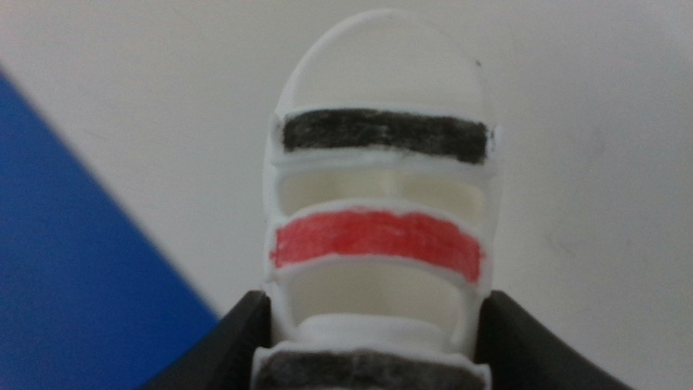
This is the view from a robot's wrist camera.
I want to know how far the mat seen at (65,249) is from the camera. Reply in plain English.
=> Close to 203 mm.
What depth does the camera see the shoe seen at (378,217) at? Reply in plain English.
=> 87 mm or so.
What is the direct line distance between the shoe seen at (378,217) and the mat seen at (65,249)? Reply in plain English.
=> They're about 168 mm apart.
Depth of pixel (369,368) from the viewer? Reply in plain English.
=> The camera is 79 mm from pixel (369,368).
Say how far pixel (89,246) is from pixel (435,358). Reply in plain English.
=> I'd say 170 mm.
